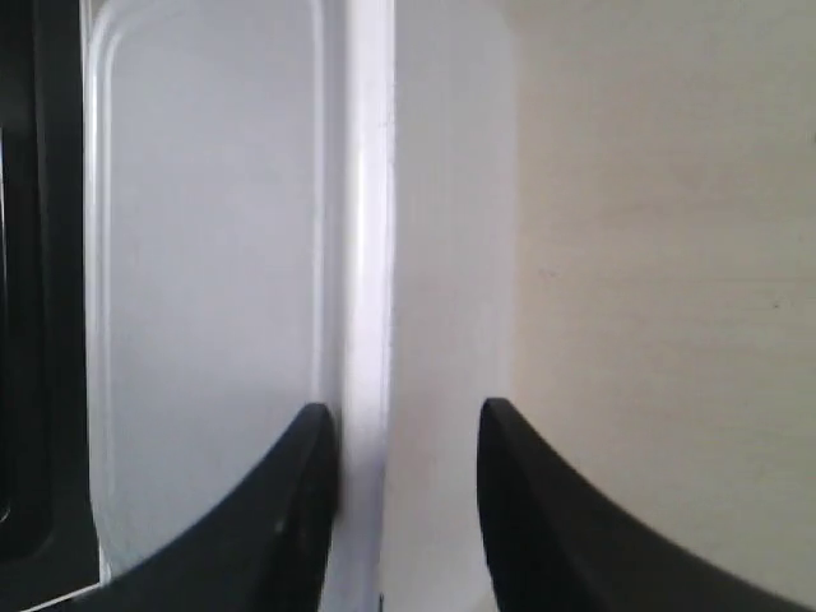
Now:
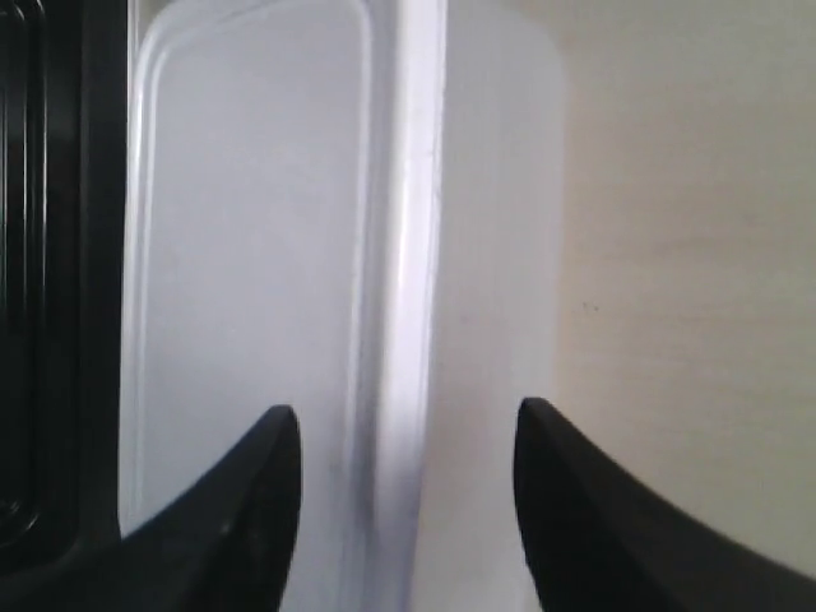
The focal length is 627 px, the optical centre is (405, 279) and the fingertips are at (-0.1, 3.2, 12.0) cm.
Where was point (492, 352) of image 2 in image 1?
[452, 326]
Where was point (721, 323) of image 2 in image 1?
[666, 284]
